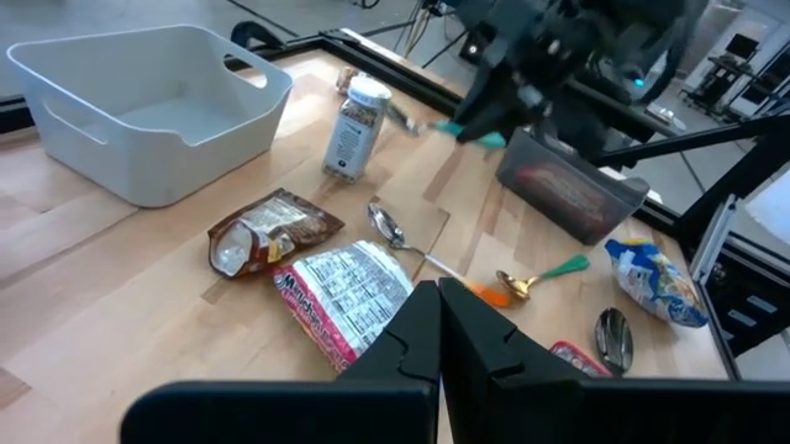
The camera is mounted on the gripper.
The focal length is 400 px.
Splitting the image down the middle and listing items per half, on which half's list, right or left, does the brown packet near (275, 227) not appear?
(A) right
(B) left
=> A
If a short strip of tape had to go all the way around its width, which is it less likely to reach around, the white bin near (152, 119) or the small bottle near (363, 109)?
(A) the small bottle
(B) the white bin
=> B
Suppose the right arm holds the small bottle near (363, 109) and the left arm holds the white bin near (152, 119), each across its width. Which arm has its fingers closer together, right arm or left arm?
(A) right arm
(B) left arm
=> A
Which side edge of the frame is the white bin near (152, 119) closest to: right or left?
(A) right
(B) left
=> B
